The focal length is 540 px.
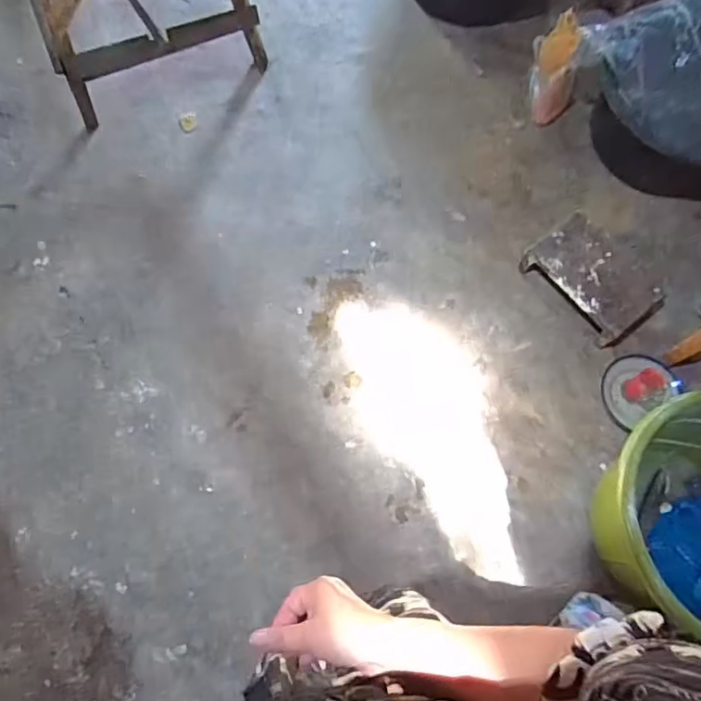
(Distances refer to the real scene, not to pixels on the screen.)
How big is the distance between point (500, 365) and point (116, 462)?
3.197 ft

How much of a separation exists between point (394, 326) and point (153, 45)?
1003 mm

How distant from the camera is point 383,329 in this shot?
143.5 cm

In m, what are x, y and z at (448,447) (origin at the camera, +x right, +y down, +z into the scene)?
(0.240, 0.240, 1.337)

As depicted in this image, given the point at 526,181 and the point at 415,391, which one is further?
the point at 526,181

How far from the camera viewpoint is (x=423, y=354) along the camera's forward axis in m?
1.422

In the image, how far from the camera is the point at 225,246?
1.489 meters

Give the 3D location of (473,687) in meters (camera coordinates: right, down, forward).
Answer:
(0.088, 0.243, 0.385)

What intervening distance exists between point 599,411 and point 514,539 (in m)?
0.392

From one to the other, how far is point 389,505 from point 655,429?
0.578m

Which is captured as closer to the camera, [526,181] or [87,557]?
[87,557]

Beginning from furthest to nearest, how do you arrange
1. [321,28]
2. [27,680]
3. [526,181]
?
[321,28] → [526,181] → [27,680]

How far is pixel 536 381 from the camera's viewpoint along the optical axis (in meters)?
1.408

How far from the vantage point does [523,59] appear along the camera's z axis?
1.689m

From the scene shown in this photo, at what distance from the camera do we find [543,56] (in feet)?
5.086

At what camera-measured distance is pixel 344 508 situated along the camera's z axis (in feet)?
4.059

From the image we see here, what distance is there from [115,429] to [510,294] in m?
1.097

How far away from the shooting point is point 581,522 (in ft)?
4.182

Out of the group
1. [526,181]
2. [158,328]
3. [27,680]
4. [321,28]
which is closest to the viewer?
[27,680]

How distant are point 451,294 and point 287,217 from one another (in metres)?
0.500

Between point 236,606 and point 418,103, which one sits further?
point 418,103

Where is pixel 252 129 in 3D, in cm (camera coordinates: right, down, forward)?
(-29.0, -64.9, 161.4)

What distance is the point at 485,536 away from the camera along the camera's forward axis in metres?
1.261
